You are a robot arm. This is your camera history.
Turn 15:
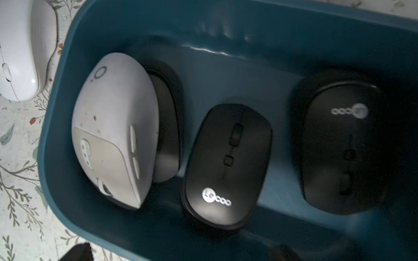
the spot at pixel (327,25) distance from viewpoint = 5 inches
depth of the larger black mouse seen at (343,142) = 6 inches
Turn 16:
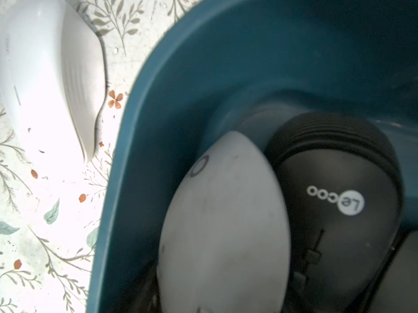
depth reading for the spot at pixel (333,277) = 3 inches
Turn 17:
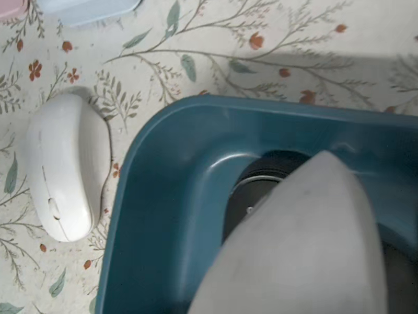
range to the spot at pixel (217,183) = 10 inches
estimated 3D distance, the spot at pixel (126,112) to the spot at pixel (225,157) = 4 inches
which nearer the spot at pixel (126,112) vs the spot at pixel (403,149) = The spot at pixel (403,149)
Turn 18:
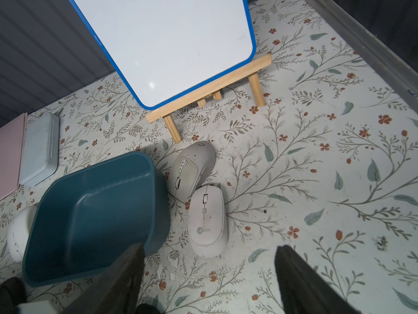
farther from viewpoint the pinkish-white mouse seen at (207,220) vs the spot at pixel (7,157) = The spot at pixel (7,157)
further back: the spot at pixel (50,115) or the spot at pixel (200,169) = The spot at pixel (50,115)
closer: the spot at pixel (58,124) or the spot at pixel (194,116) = The spot at pixel (194,116)
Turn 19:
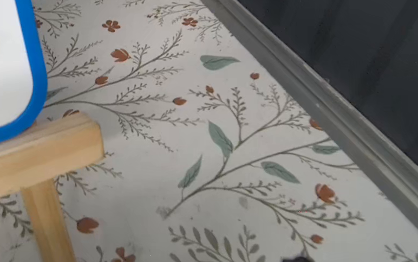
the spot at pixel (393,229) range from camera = 10 inches
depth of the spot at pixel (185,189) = 9 inches
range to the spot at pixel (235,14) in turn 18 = 10 inches
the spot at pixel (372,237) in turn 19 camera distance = 10 inches
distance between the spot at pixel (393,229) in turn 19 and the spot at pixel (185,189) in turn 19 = 5 inches
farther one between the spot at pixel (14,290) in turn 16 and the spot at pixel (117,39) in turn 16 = The spot at pixel (14,290) in turn 16
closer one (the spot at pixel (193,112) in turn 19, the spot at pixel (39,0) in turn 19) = The spot at pixel (193,112) in turn 19
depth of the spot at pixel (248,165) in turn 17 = 9 inches
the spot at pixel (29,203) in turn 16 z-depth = 7 inches
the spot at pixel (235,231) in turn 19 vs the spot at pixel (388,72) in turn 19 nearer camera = The spot at pixel (235,231) in turn 19
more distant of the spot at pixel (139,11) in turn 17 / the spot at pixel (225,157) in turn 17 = The spot at pixel (139,11) in turn 17
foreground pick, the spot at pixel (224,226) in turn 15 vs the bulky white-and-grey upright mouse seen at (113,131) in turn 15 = The bulky white-and-grey upright mouse seen at (113,131) in turn 15
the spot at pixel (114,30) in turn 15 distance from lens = 7 inches
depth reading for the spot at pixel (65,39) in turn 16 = 5 inches
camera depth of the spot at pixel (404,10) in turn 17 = 8 inches
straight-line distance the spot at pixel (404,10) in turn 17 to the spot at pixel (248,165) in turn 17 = 5 inches
